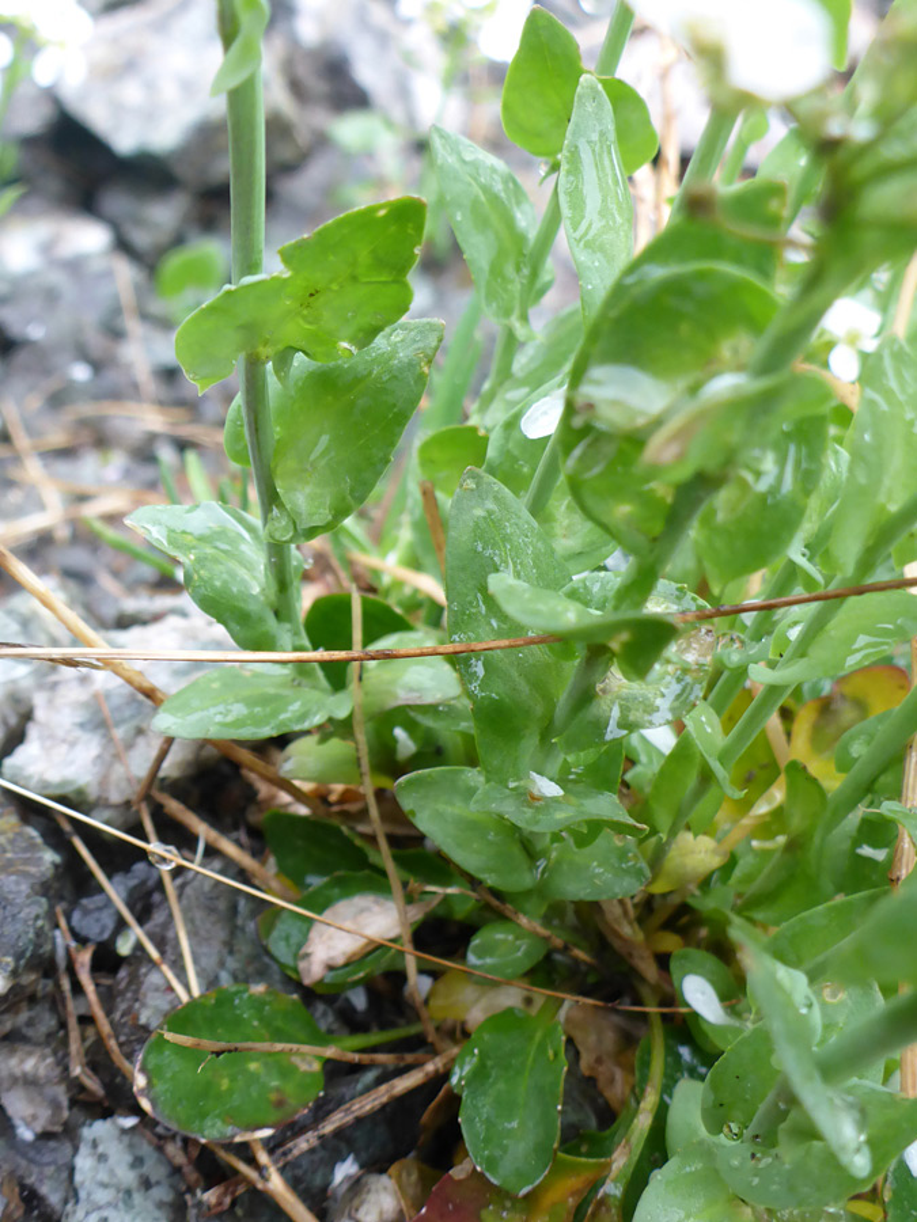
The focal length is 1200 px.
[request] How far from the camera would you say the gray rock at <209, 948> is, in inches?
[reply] About 7.4 inches.
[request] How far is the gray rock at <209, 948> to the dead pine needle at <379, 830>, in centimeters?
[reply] Just about 3.4 centimeters.
